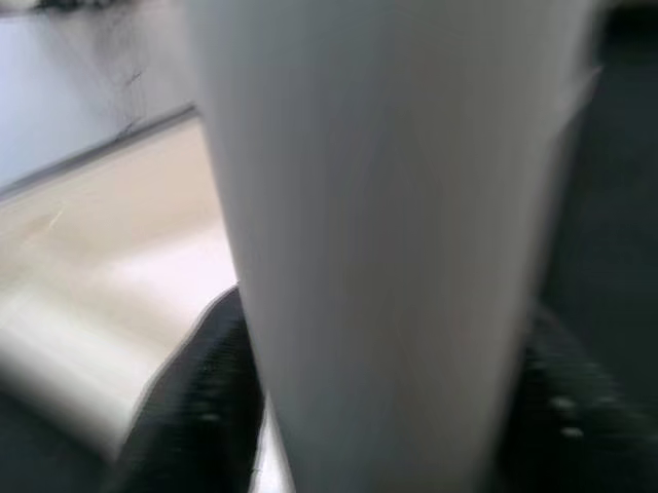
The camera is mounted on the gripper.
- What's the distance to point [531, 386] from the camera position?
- 0.060 meters
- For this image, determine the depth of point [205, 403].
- 0.060 meters
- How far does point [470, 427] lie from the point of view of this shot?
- 0.060 meters
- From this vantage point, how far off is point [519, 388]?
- 0.061 meters
